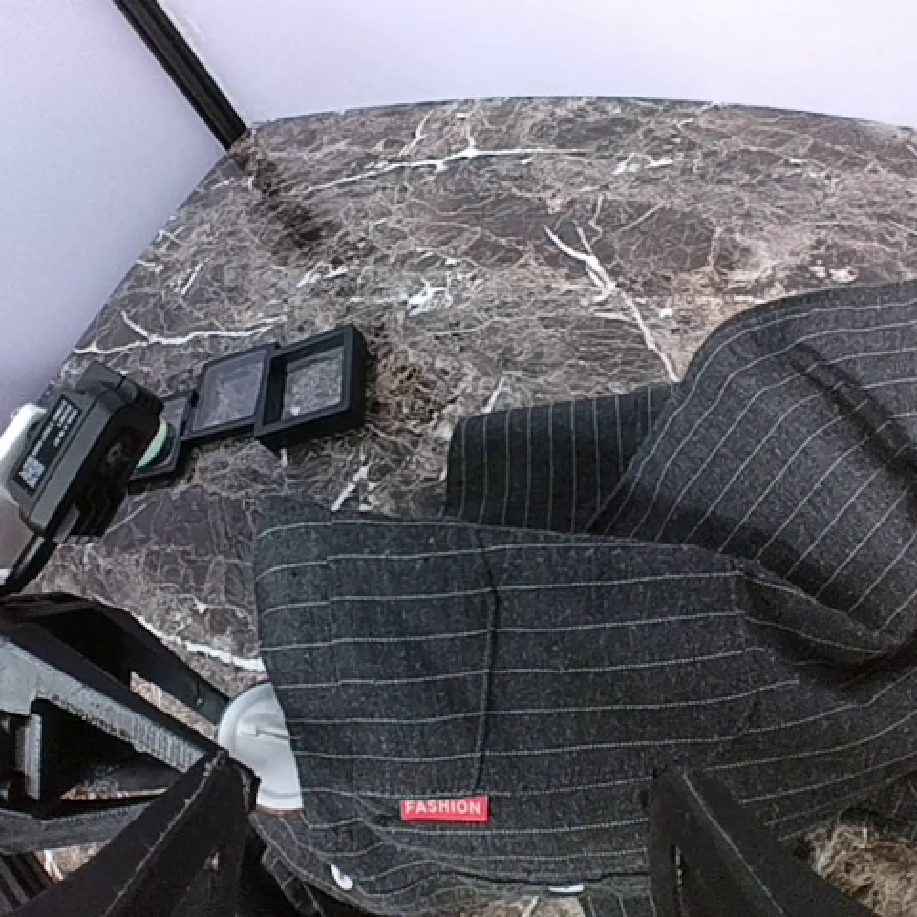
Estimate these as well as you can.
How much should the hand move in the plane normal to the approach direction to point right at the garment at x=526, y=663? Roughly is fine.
It's 2 centimetres to the right and 4 centimetres down.

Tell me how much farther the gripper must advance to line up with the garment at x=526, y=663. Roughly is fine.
The garment at x=526, y=663: 7 centimetres.

